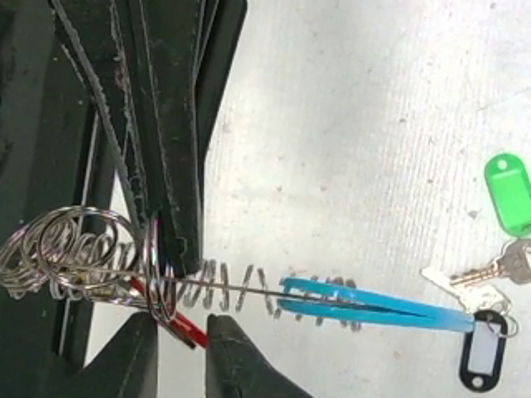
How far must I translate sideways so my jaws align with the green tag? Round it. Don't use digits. right seven inches
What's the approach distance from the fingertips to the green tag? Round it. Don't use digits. seven inches
